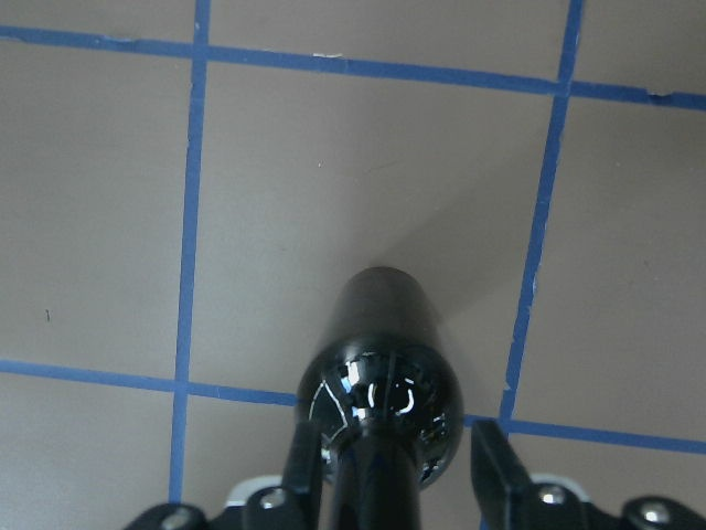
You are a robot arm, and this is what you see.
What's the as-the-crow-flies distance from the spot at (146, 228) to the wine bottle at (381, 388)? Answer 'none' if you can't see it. 24 centimetres.
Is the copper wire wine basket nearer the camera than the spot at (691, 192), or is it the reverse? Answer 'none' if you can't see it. none
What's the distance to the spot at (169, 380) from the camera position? 38 centimetres.
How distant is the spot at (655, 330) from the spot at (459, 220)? 16 centimetres.
